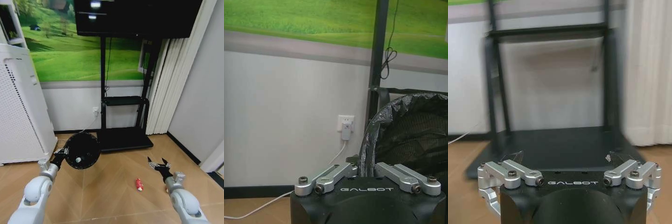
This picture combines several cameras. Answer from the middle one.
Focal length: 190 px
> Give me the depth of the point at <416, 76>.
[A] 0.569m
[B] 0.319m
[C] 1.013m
C
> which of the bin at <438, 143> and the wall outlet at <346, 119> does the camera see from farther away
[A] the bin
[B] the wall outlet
B
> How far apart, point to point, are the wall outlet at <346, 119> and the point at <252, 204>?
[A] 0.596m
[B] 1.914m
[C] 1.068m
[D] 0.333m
A
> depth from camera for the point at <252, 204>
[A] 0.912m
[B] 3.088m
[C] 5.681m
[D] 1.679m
A
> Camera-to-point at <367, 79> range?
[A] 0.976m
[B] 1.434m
A
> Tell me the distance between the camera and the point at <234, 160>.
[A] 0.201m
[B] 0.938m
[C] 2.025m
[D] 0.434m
B
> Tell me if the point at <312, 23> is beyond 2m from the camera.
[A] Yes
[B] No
B
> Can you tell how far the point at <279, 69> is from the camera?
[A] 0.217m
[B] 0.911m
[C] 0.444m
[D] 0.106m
B
